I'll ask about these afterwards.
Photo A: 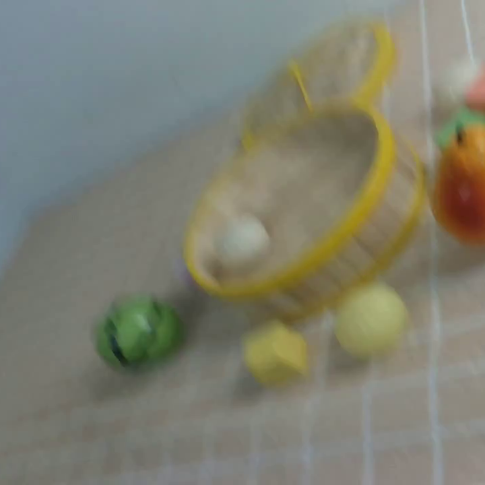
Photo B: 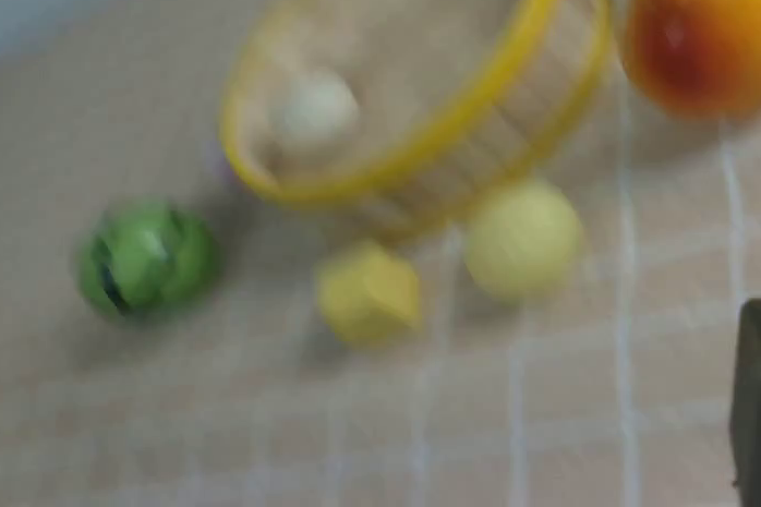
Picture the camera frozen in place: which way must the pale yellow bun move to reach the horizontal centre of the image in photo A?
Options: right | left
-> left
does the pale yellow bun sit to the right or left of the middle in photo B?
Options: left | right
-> right
